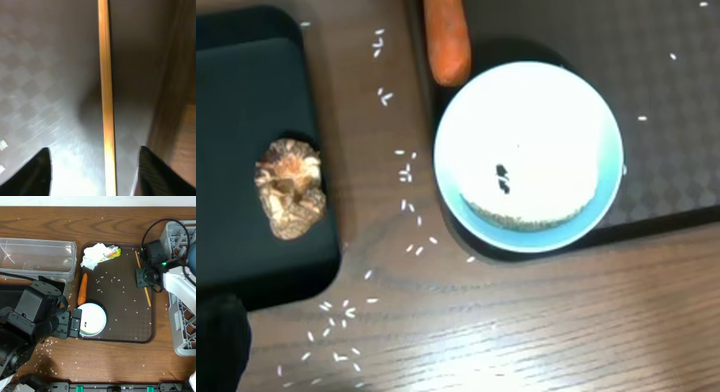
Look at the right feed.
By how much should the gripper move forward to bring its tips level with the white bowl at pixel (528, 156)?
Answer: 24.8 centimetres
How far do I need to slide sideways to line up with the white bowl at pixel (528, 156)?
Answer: Right 2.1 centimetres
